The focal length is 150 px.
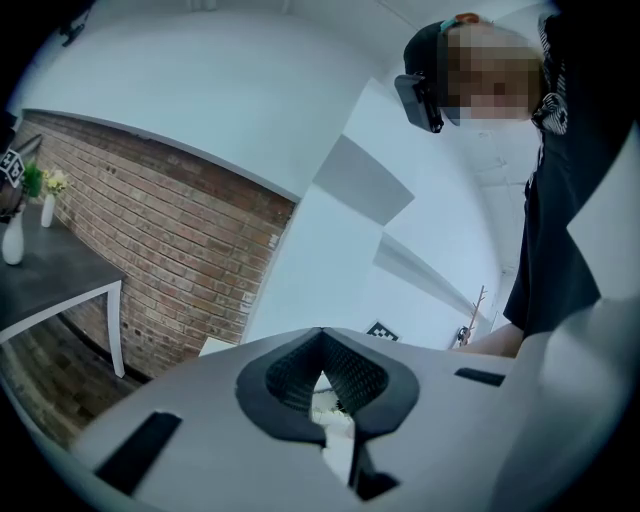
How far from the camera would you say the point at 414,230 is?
82.4cm

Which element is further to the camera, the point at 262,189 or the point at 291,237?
the point at 262,189

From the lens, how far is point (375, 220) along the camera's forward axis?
67.2 cm

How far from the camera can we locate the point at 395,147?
50.2 cm

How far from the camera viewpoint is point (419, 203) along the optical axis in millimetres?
834

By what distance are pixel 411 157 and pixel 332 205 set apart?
429 millimetres

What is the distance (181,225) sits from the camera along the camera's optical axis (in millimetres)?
540

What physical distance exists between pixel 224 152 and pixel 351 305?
0.84 m

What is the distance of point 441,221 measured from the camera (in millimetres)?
956

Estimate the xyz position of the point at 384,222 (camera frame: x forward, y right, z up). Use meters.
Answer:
(0.677, 0.312, 0.155)

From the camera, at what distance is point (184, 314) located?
567 millimetres

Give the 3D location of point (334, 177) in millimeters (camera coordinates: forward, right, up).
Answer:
(536, 59, 296)

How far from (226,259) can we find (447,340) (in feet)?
8.80

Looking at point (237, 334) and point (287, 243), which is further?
point (237, 334)

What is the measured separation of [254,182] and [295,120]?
347 millimetres

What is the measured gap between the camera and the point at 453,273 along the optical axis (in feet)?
3.61

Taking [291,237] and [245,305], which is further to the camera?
[245,305]
